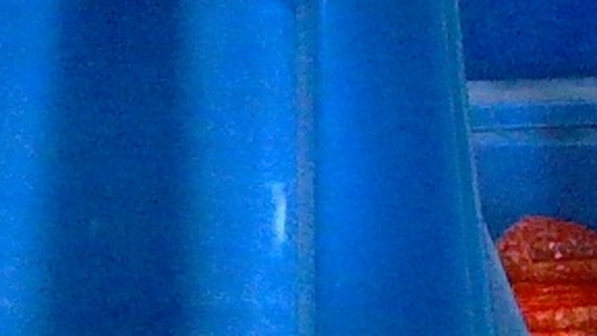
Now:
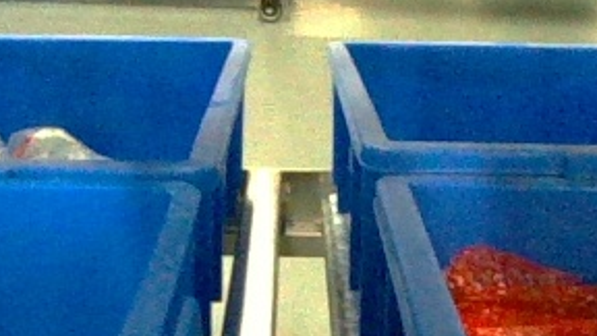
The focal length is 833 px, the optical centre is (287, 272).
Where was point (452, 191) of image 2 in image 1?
[506, 151]
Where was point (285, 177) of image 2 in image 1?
hidden
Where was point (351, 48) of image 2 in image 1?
out of view
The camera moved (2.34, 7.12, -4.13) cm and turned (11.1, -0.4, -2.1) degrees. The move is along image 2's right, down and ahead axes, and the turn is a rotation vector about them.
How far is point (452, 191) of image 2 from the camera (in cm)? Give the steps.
Same point in image 1: (506, 151)
Lens distortion: small
With the camera's turn undone = (506, 151) rotated by (-11.1, 0.4, 2.1) degrees = (512, 321)
Shift in y = 321 − 191 = 130 px
Pixels from centre = 321 − 272 = 49 px
Depth = (focal length × move down − pixels from centre × move ahead) / shift = (833 × 7.12 − 49 × (-4.13)) / 130 = (5930.96 − (-202.37)) / 130 = 6133.33 / 130 = 47.2 cm
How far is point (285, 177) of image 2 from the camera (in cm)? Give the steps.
Same point in image 1: hidden, so can't triangulate
Depth by eye ≈ 97.8 cm
